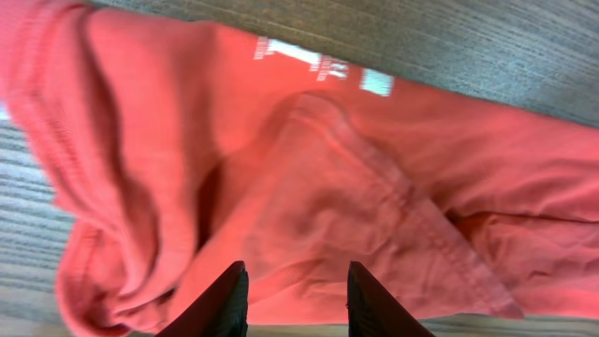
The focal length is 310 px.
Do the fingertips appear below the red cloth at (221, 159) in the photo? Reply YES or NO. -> YES.
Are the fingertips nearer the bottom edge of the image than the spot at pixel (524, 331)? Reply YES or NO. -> NO.
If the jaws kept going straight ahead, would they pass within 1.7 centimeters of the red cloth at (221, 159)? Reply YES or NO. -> NO
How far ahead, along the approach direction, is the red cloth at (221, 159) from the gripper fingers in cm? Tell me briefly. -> Approx. 6.3 centimeters.
